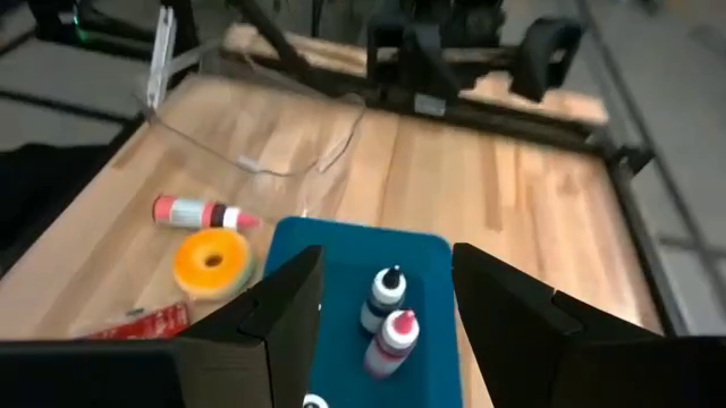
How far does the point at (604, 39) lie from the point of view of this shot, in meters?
3.031 m.

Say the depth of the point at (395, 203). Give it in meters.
0.505 m.

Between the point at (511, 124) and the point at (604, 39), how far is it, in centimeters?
322.2 cm.

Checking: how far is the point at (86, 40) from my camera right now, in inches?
25.4 in.

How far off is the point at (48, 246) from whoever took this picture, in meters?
0.403 m.

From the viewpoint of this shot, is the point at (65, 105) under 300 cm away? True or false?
True.

